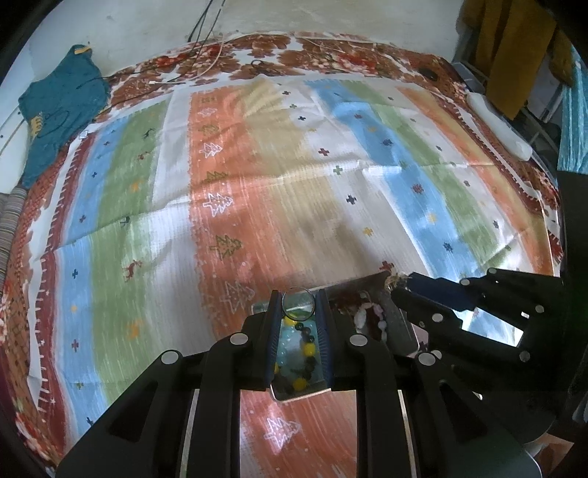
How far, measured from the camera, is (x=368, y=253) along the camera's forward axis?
0.291 m

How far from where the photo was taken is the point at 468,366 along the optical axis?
0.073 m

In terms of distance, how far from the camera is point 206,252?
0.886 feet

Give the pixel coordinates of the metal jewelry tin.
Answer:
[404, 324]

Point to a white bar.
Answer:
(496, 125)

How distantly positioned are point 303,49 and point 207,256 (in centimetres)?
80.9

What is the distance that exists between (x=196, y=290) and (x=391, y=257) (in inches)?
9.87

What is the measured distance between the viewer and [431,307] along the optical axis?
0.120 meters

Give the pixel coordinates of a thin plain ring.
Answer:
(298, 304)

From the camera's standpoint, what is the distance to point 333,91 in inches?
19.84

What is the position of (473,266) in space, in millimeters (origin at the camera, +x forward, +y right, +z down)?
(298, 300, 41)

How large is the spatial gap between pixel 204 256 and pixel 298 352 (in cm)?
16.2

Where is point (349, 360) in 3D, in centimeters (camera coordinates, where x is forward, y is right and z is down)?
(7.0, 1.8, 4.1)

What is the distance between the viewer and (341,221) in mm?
312

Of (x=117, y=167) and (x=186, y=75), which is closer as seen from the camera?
(x=117, y=167)

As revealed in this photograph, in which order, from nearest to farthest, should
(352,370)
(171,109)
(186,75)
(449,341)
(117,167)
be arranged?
1. (352,370)
2. (449,341)
3. (117,167)
4. (171,109)
5. (186,75)

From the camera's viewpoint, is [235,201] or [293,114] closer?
[235,201]

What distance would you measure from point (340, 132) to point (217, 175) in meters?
0.252

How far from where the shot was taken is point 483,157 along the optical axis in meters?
0.490

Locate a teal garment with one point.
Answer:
(58, 107)

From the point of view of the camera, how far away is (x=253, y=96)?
448 mm
